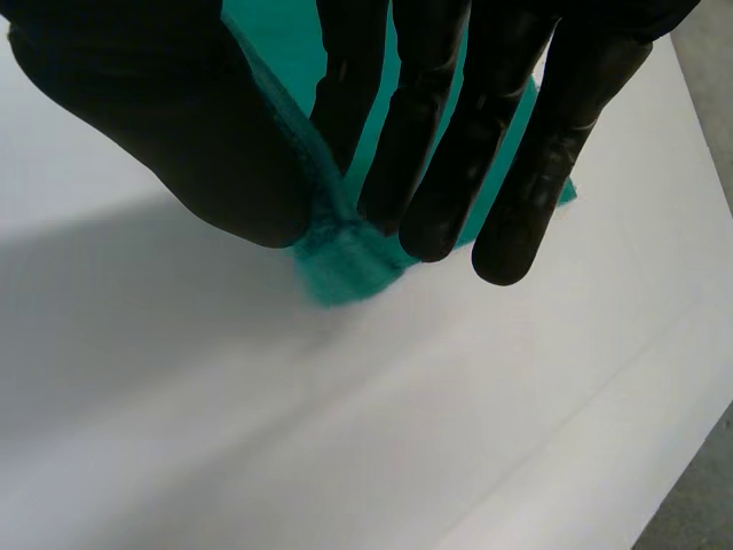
> How distant is pixel [665, 174] from pixel [422, 270], in cm? Tell me briefly.
From pixel [422, 270] to pixel [665, 174] it is 38.9 cm.
> From this vantage point, how far off is pixel [138, 422], in cm? Use a full sentence.
Seen from the camera, pixel [138, 422] lies at a depth of 19.4 cm.
> Estimate the distance from the camera to pixel [665, 174]. Give it in cm. Tell me briefly.
Pixel [665, 174] sits 50.6 cm from the camera.
> What's the depth of pixel [202, 330] in this frame, in cm? Tell me briefly.
In camera coordinates, pixel [202, 330] has a depth of 21.3 cm.
> Check which of pixel [422, 270] and pixel [592, 298] is farther from the camera. Use a full sentence.
Out of pixel [422, 270] and pixel [592, 298], the one further from the camera is pixel [592, 298].
> Of pixel [693, 374] and pixel [298, 361], which lies nearer to the camera? Use a full sentence.
Of pixel [693, 374] and pixel [298, 361], nearest the camera position is pixel [298, 361].
